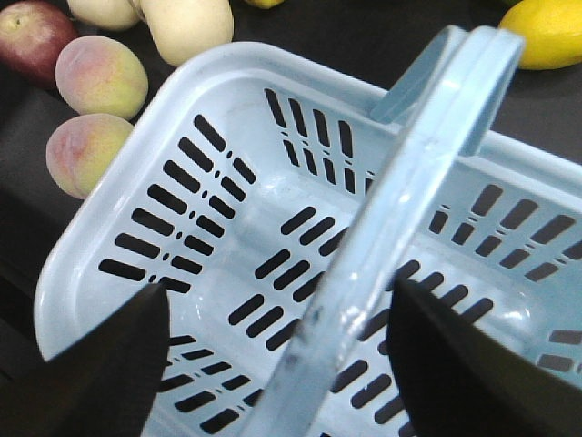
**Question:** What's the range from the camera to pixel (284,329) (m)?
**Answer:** 0.349 metres.

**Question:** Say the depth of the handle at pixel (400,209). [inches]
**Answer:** 4.2 inches.

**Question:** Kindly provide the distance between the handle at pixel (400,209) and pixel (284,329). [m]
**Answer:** 0.263 metres.

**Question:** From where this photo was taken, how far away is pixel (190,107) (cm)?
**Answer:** 26.5 centimetres.

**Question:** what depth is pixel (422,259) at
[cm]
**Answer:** 33.5 centimetres.

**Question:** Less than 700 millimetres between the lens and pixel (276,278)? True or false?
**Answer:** True.

